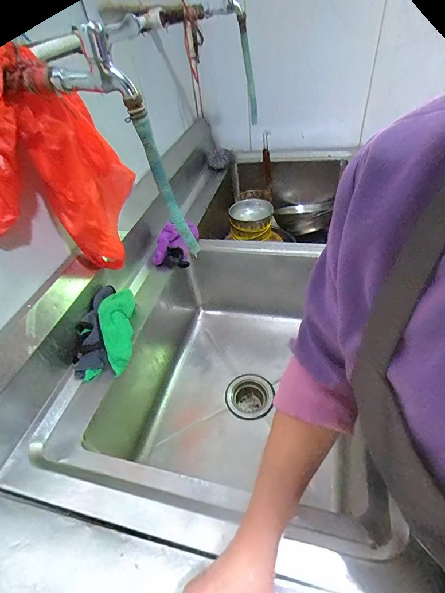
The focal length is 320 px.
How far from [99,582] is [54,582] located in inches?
2.14

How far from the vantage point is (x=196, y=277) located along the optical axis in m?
0.849

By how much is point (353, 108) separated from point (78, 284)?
1.015m

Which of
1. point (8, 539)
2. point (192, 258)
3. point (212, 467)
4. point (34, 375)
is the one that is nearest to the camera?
point (8, 539)

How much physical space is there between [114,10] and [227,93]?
48.3 cm

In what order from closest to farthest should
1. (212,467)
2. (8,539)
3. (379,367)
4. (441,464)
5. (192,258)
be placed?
(441,464)
(379,367)
(8,539)
(212,467)
(192,258)

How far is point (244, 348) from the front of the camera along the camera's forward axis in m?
0.862

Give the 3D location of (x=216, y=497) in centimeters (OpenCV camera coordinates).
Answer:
(-0.8, 25.6, 40.7)

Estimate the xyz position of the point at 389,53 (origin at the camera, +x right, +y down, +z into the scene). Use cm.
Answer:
(50.9, -74.1, 97.3)

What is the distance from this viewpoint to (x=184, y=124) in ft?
3.424

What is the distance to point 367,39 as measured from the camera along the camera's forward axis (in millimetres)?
947

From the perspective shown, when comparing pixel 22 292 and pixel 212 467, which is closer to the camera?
pixel 22 292

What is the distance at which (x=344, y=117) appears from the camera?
105.1 cm

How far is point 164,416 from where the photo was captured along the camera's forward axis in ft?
2.402

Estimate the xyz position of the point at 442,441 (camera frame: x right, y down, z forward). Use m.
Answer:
(0.131, 0.087, 0.190)

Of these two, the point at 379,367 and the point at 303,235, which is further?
the point at 303,235

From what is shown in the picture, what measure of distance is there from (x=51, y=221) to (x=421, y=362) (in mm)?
579

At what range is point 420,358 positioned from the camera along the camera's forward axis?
20.0 centimetres

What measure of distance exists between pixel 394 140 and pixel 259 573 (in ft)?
1.192

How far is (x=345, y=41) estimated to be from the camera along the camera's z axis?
0.944 metres

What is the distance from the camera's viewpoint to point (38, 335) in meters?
0.507

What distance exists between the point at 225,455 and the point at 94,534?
0.329 m

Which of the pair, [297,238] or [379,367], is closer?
[379,367]
